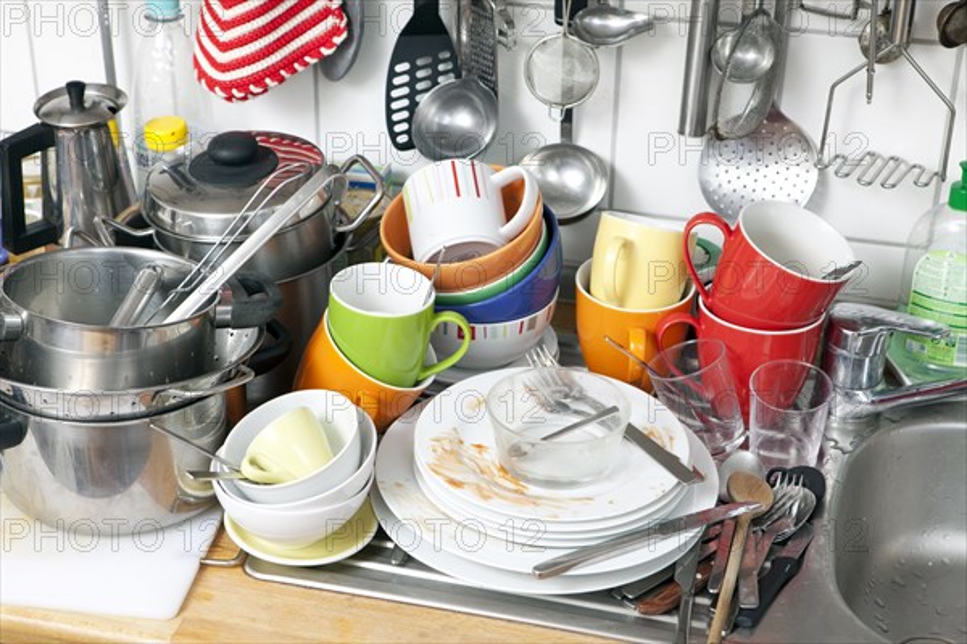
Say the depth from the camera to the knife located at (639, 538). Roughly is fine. About 1.5 meters.
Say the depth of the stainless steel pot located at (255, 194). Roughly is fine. About 1.6 meters.
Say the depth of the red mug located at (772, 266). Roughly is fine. About 1.6 meters.
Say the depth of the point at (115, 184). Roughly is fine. About 1.8 meters.
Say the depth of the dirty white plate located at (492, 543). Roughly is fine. About 1.5 meters.
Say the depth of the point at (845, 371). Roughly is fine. About 1.7 meters.
